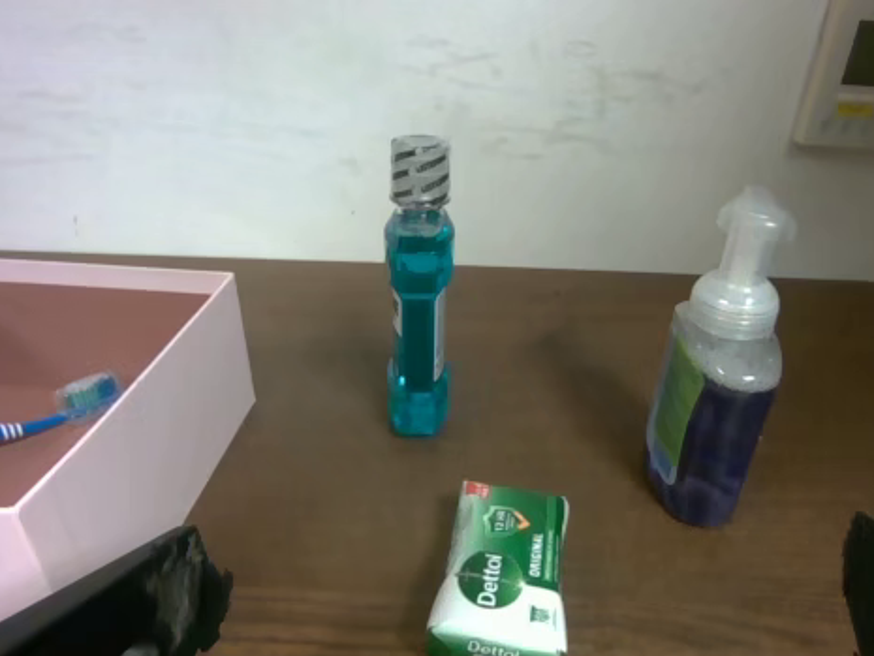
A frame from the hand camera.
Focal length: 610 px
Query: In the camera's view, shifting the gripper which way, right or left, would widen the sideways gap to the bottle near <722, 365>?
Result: left
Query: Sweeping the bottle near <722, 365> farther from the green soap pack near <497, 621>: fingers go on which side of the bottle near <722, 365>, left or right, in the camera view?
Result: left
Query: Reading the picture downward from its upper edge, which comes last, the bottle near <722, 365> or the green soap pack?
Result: the green soap pack
